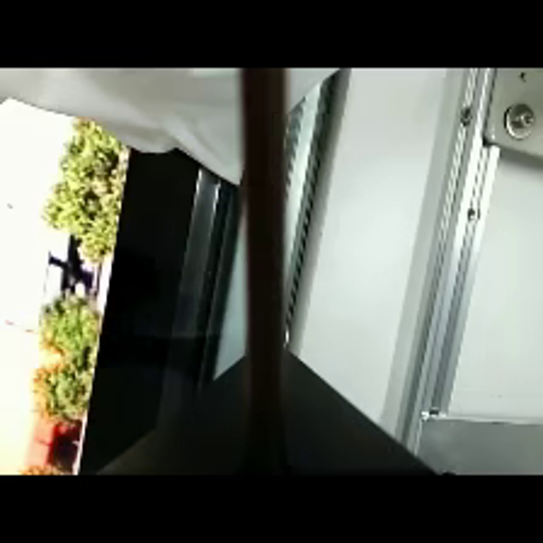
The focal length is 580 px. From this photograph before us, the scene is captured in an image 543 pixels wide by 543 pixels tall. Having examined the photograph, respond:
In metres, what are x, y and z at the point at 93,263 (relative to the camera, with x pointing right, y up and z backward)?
(-0.075, 0.008, -0.274)

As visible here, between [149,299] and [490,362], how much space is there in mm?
211

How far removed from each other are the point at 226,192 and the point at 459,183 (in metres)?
0.133

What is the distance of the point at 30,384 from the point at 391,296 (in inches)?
7.61

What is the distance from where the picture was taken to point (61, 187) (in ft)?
0.871

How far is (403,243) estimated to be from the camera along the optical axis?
1.064 feet

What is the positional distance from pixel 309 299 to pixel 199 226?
0.070m

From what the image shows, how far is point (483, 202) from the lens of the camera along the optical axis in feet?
1.067

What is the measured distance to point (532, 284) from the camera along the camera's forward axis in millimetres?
357

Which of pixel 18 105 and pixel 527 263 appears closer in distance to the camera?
pixel 18 105

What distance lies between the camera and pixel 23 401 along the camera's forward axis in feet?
0.888

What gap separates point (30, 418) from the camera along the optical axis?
0.272m

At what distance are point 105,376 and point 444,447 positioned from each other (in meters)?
0.201

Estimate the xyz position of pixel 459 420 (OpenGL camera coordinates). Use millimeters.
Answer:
(122, -83, -344)

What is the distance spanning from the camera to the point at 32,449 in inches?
10.80

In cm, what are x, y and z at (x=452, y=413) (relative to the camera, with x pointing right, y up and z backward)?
(11.9, -8.0, -34.9)

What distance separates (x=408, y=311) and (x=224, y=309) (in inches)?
4.26

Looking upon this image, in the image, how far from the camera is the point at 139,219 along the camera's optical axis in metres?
0.279

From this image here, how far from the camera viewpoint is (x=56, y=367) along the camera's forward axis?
273 mm
